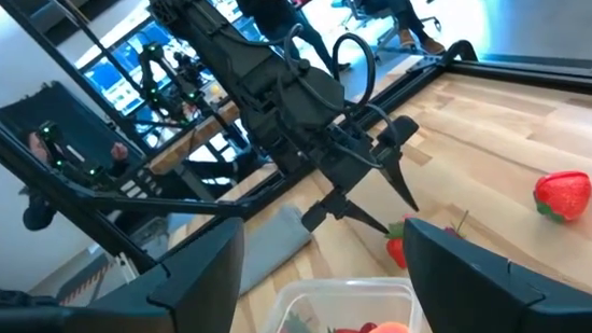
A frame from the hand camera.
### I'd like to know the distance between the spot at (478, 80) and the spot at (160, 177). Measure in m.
1.60

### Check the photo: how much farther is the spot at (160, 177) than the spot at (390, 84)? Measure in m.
1.05

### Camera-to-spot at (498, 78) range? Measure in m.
0.60

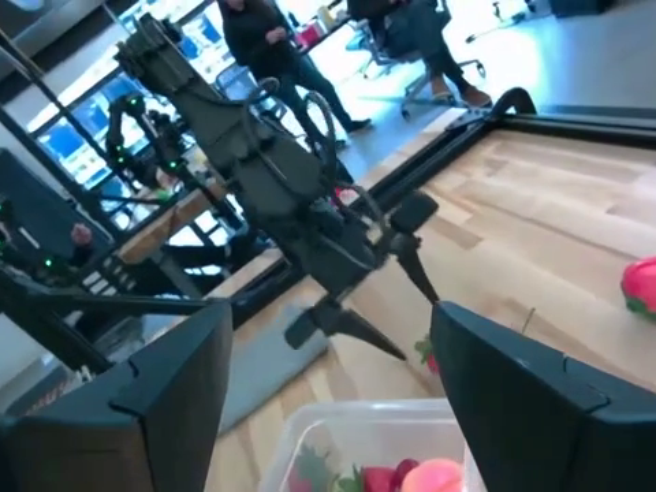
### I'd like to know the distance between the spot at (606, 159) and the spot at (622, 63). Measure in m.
2.64

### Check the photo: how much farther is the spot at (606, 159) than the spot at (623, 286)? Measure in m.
0.18

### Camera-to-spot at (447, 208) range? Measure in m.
0.64

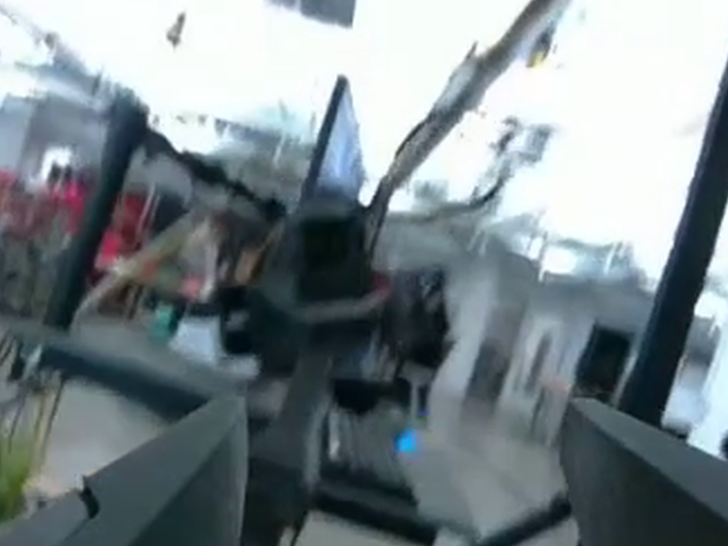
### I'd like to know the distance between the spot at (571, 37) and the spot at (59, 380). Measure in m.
3.96

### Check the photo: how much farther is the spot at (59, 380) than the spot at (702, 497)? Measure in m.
1.19

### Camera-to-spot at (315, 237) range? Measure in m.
0.57

